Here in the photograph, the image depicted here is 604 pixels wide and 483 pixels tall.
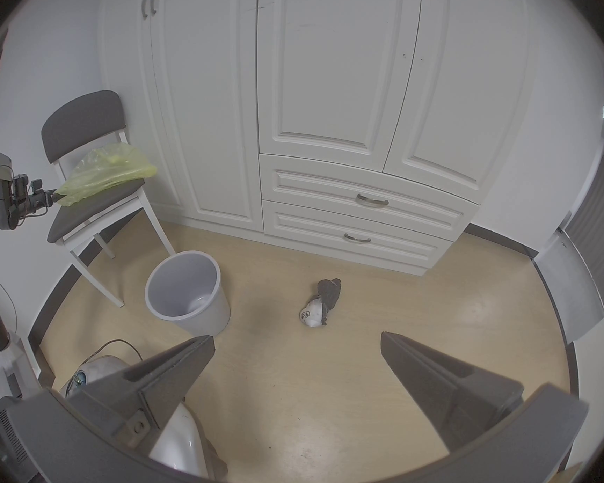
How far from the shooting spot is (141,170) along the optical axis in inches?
16.78

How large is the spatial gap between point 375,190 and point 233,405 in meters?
0.813

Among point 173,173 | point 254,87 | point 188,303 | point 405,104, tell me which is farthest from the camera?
point 173,173

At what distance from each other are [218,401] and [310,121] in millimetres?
875

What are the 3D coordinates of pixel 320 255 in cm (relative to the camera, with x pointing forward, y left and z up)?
(85.5, -8.7, -6.4)

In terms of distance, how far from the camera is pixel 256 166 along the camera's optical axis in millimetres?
590

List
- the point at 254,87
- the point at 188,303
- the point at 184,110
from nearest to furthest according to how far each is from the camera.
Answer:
the point at 254,87, the point at 184,110, the point at 188,303

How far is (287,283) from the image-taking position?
2.411ft

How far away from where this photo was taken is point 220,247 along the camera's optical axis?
84.2 centimetres

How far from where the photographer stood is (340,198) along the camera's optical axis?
2.008 ft

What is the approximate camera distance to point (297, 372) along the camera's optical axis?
0.496 metres

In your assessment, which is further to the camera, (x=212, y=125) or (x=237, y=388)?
(x=212, y=125)

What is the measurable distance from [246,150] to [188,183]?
34.7 centimetres

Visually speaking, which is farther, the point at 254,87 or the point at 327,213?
the point at 327,213

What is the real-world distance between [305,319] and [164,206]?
0.936 meters

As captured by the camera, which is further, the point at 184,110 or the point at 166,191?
the point at 166,191

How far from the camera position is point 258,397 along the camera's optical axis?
42.7 centimetres

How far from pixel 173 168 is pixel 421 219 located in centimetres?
102.1

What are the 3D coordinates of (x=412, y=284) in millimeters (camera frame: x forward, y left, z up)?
(779, -534, -202)

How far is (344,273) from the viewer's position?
79.7 cm

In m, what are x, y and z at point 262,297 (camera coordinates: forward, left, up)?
(0.677, 0.152, -0.220)

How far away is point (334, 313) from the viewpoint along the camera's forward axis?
656 mm

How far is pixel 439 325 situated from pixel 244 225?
39.14 inches
